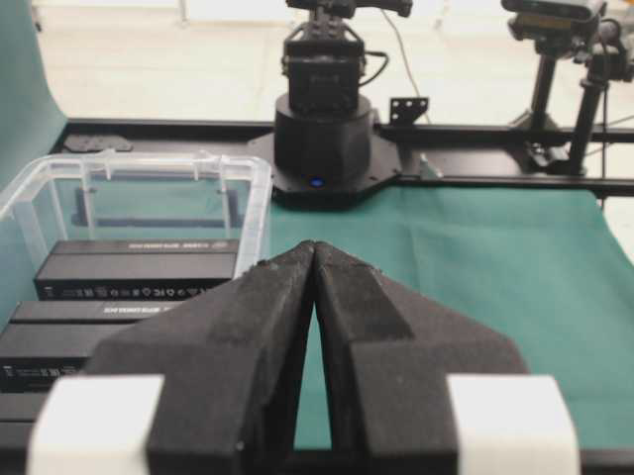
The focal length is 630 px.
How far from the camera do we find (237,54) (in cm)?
293.0

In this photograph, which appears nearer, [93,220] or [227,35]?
[93,220]

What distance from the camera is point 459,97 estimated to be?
241.7 centimetres

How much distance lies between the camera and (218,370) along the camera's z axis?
0.262 feet

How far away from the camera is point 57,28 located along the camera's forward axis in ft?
10.509

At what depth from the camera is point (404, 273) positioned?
0.618 m

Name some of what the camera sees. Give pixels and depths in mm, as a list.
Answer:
- case [150, 168]: 519 mm

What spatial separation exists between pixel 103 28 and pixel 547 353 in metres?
3.203

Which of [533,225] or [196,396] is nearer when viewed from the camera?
[196,396]

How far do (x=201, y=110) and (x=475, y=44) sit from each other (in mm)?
1440

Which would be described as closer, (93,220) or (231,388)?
(231,388)

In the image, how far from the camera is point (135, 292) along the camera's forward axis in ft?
1.497

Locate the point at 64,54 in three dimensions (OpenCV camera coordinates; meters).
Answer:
(-1.113, -0.820, 2.892)

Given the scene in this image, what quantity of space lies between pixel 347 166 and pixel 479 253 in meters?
0.197

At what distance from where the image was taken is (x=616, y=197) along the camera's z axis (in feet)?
2.544

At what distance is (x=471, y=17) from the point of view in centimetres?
320.9

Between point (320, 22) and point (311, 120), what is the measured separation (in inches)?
4.66

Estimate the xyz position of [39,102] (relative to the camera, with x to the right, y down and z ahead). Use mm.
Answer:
(-360, -176, 846)
